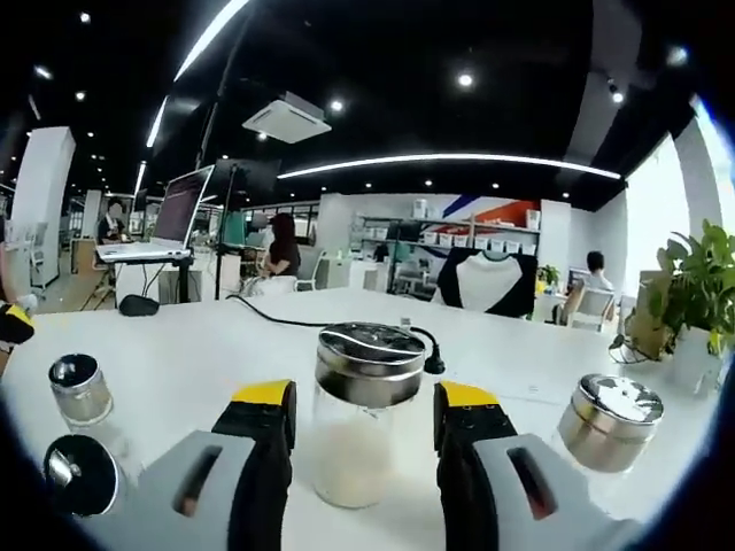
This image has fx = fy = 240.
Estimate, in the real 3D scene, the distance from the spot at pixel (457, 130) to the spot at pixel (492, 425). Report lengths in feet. 12.6 feet.
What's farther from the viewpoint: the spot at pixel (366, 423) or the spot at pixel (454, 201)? The spot at pixel (454, 201).
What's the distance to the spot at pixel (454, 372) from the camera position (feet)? 1.1 feet.
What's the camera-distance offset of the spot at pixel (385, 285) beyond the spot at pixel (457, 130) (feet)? 4.3 feet.
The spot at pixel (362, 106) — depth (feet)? 9.1 feet.
